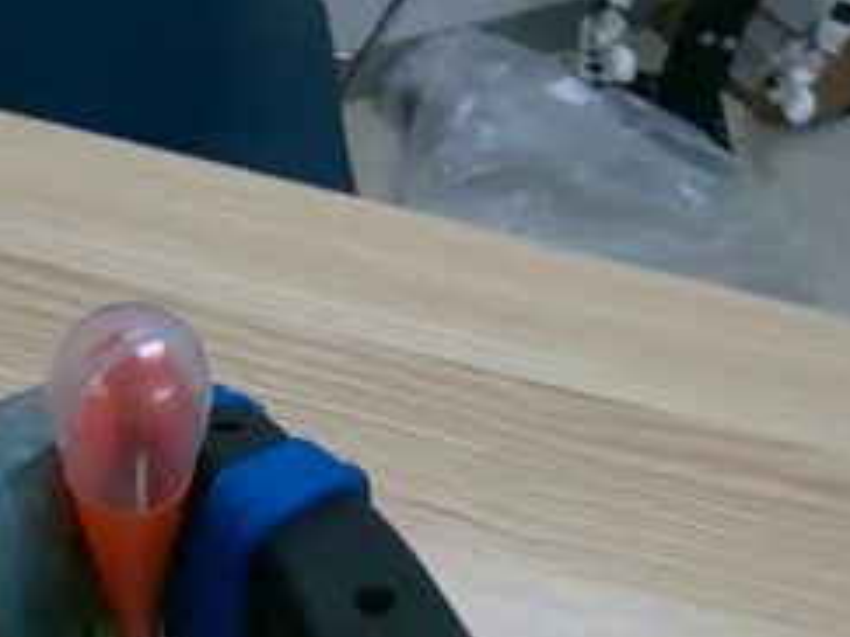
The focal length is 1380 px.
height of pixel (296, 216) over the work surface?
0.0 inches
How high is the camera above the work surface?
12.8 inches
